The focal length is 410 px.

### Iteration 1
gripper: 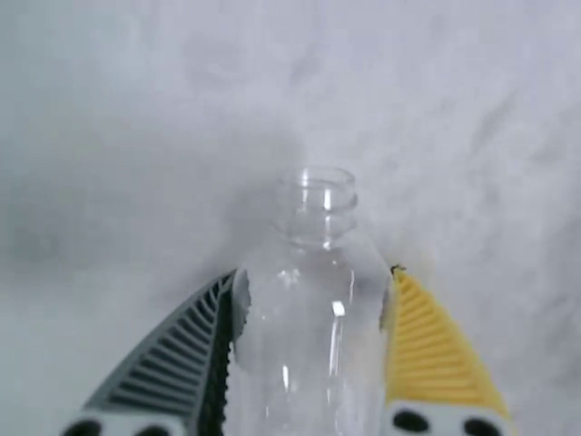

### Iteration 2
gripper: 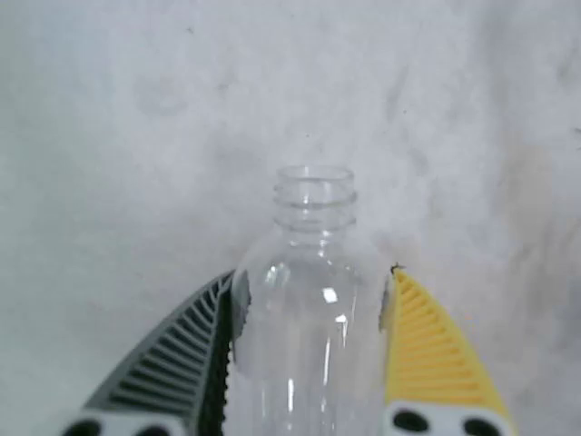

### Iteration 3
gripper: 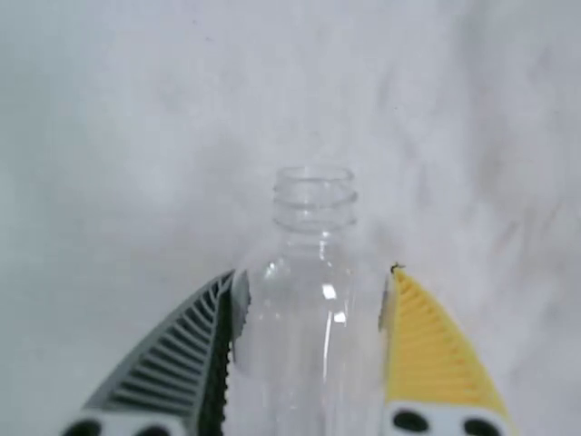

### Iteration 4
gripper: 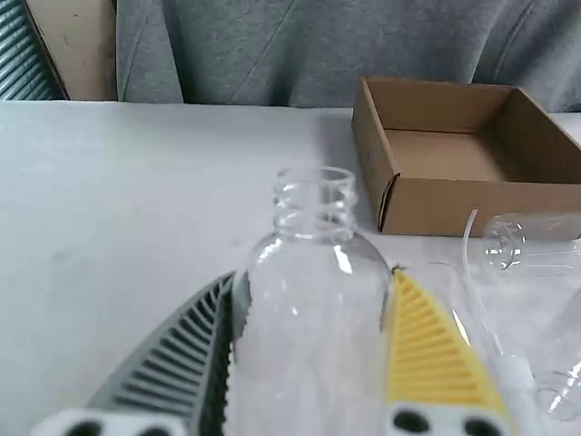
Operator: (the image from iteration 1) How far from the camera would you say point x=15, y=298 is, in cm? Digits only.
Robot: 13.3
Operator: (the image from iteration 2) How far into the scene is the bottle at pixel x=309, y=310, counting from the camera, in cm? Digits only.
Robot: 12.9
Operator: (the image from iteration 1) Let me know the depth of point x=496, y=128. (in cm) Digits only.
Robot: 11.1
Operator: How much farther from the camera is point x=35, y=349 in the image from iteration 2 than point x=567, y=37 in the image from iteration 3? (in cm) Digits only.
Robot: 2.7
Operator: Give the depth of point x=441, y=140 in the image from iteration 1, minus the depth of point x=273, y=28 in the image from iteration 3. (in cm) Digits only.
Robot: -2.0
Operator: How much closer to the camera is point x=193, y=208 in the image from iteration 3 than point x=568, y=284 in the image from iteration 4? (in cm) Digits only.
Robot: 12.1
